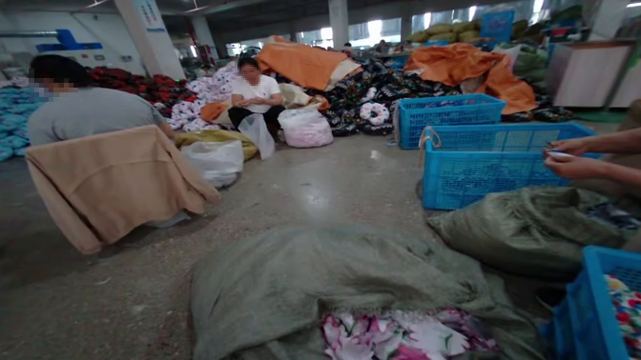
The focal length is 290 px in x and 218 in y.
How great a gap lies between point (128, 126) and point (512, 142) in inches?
74.42

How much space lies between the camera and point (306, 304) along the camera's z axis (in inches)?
29.60

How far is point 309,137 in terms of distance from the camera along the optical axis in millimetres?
2423

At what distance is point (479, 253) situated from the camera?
1.035 metres

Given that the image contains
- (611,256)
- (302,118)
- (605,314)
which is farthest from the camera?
(302,118)

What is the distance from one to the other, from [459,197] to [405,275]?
0.834 m

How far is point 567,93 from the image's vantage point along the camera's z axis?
258.5 cm

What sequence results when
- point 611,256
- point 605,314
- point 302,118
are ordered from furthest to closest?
point 302,118, point 611,256, point 605,314

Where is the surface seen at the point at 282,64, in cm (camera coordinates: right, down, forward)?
(-43.3, -174.6, 330.2)

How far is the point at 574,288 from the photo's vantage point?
2.177ft

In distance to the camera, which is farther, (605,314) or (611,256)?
(611,256)

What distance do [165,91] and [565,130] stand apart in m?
4.427

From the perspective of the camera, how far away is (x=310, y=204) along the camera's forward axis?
162.0 centimetres

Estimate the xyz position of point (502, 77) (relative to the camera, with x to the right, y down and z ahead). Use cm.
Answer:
(189.7, -142.0, 307.1)

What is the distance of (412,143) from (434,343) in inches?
77.94

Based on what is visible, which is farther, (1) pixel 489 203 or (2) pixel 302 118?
(2) pixel 302 118

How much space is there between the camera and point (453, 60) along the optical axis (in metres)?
3.350

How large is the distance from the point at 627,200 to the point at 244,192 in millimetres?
1679

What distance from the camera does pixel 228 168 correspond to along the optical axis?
1841 mm

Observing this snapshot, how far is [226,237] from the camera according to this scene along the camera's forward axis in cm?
137.1

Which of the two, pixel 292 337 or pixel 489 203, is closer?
pixel 292 337

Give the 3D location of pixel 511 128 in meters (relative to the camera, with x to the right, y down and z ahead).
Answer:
(1.020, -0.368, 1.571)

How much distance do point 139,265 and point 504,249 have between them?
139.7 cm
